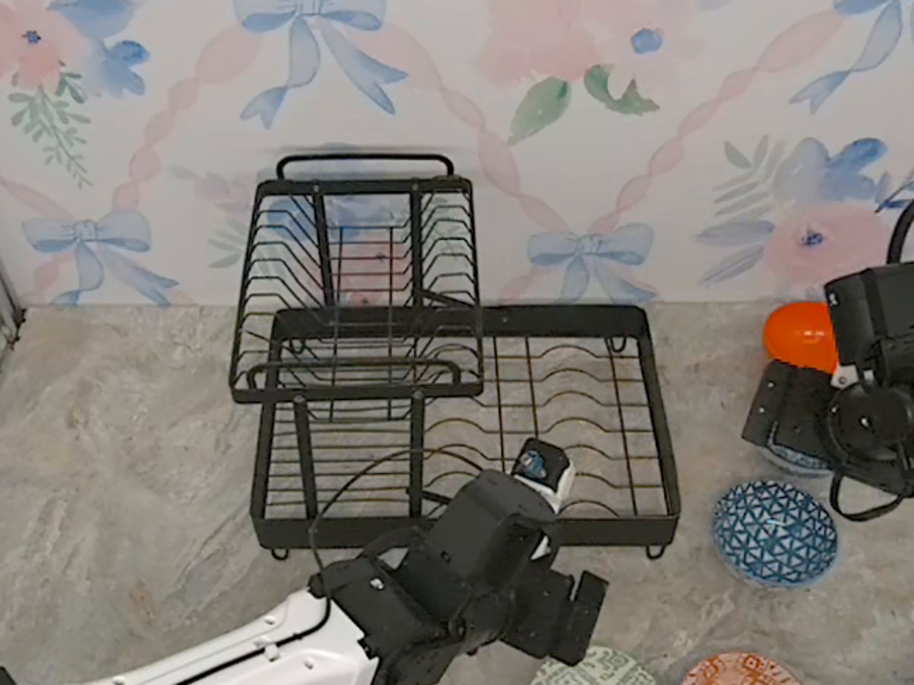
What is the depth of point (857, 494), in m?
1.069
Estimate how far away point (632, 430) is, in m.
1.121
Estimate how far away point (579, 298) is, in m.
1.258
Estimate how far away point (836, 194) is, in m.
1.138
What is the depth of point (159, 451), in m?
1.108
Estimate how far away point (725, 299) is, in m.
1.230
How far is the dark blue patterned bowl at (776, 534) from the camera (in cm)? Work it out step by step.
Physical span ≈ 10.4 cm
Opposite edges: (737, 494), (816, 574)
Apparent span = √((816 - 737)² + (574 - 494)²) = 112 px
Focal length ≈ 1050 px
Distance = focal length · physical span / apparent span = 1050 · 10.4 / 112 = 97.5 cm
